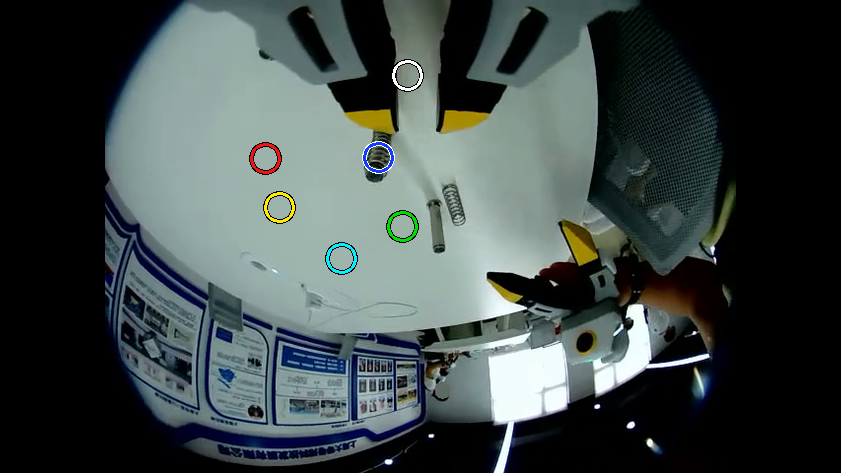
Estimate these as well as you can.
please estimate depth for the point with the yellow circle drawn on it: 8.6 inches.
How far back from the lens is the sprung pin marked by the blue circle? 5.0 inches.
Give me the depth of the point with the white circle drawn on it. 4.6 inches.
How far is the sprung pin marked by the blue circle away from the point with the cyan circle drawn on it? 9.2 inches.
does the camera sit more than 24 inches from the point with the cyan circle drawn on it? No.
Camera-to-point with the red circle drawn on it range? 6.3 inches.
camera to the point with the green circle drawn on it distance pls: 10.0 inches.
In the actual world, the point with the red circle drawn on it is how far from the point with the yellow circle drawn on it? 3.0 inches.
